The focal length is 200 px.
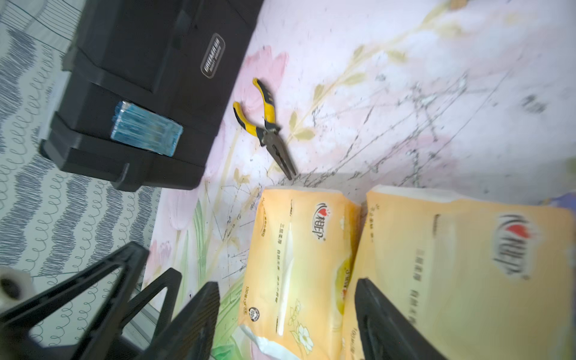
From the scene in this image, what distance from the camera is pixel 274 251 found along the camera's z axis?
18.6 centimetres

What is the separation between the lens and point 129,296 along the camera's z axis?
0.12 meters

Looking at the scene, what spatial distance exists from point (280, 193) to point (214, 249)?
0.546 ft

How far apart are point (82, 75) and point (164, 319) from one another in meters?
0.25

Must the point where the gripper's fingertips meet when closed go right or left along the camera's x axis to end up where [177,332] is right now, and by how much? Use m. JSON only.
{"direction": "left", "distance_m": 0.036}

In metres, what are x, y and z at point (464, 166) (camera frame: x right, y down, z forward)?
(0.140, -0.007, 0.157)

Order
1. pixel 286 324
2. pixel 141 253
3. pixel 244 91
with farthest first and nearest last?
pixel 244 91 > pixel 286 324 > pixel 141 253

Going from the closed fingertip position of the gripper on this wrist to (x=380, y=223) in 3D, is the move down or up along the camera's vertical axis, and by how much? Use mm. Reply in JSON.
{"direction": "up", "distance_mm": 20}

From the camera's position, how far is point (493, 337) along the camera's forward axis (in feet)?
0.32

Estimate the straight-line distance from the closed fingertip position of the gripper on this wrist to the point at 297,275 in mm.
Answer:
79

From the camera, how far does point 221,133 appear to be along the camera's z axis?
1.141ft

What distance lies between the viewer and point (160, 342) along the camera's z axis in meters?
0.06

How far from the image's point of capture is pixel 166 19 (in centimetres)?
25.0

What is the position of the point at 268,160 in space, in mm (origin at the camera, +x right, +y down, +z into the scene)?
(-23, -20, 275)

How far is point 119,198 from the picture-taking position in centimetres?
41.9

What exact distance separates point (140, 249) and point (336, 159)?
186 mm

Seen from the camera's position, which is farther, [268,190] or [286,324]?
[268,190]

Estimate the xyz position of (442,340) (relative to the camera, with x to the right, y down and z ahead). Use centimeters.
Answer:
(8.3, 8.1, 10.6)

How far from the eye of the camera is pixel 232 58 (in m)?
0.34

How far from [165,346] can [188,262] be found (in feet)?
1.01

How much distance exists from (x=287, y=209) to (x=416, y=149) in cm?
12.5

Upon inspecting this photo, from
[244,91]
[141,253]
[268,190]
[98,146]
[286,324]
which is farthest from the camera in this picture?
[244,91]

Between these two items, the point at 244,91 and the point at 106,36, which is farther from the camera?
the point at 244,91

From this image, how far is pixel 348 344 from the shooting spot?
0.14 m

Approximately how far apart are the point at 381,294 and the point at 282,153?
0.616ft

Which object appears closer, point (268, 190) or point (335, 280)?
point (335, 280)

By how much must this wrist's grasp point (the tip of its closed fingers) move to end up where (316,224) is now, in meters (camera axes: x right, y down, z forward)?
(0.025, -0.014, 0.070)
